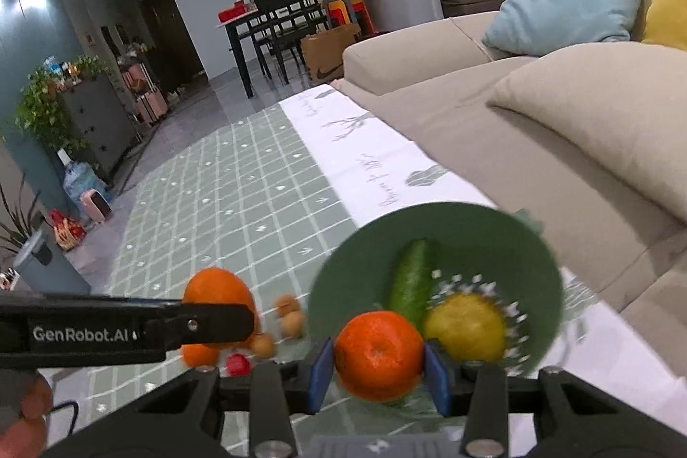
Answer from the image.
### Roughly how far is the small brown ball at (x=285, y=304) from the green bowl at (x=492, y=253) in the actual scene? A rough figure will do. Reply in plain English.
The Euclidean distance from the small brown ball at (x=285, y=304) to the green bowl at (x=492, y=253) measures 213 mm.

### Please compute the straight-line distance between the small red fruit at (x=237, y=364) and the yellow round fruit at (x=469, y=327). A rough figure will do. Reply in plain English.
distance from the small red fruit at (x=237, y=364) to the yellow round fruit at (x=469, y=327) is roughly 224 mm

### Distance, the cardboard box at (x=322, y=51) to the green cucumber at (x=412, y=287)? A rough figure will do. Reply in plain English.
The Euclidean distance from the cardboard box at (x=322, y=51) to the green cucumber at (x=412, y=287) measures 2490 mm.

